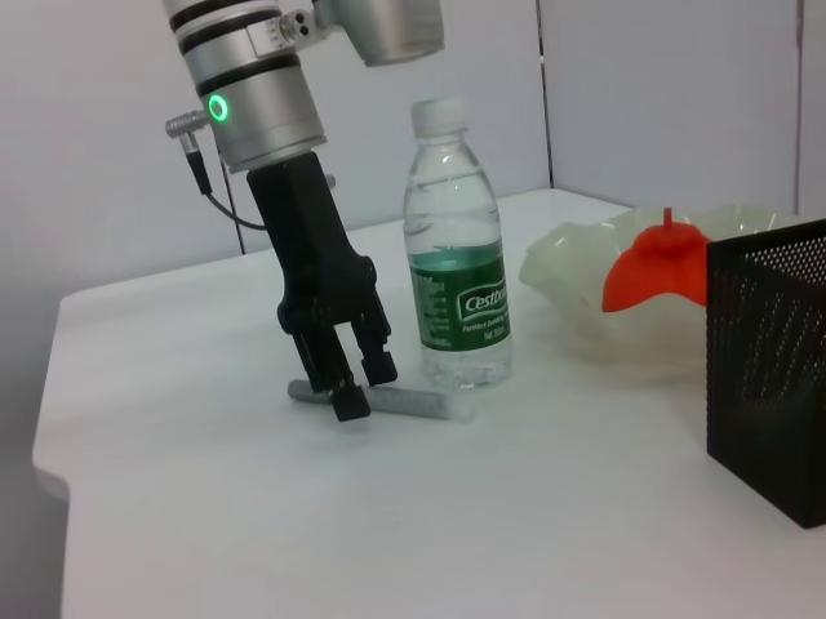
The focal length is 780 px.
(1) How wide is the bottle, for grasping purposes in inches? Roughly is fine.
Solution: about 2 inches
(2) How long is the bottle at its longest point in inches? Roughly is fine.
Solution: about 7 inches
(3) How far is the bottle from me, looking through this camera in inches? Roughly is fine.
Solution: about 18 inches
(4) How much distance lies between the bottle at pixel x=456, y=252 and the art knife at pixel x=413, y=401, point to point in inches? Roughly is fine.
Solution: about 4 inches
